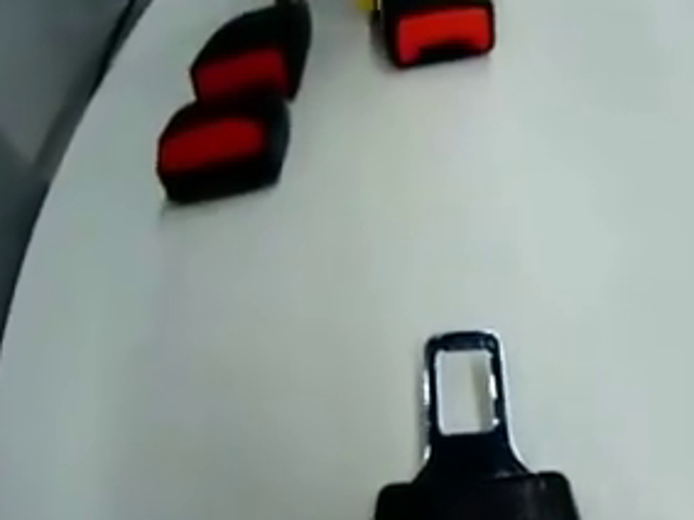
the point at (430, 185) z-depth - 18.6cm
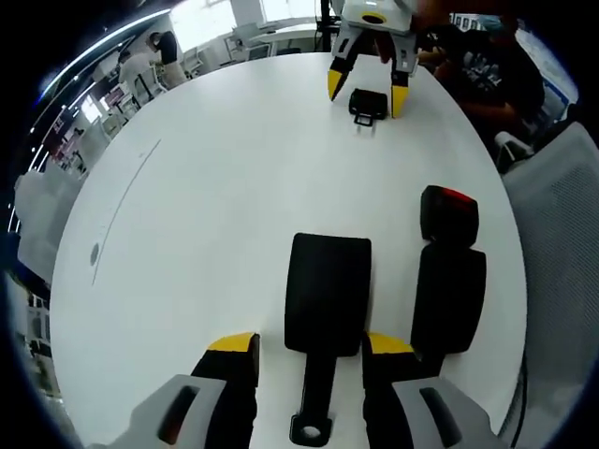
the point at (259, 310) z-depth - 13.5cm
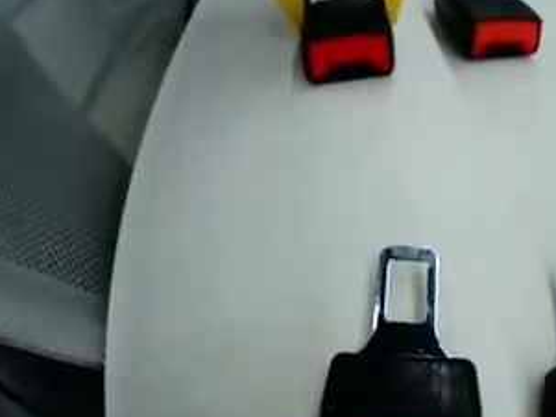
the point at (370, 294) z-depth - 13.9cm
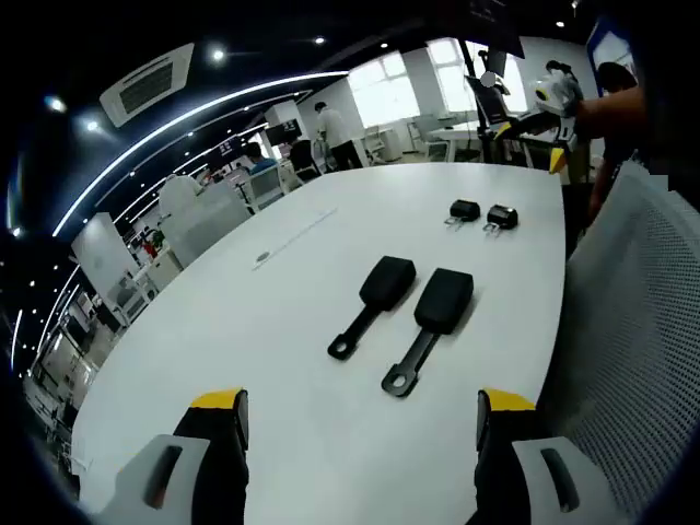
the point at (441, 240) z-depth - 37.1cm
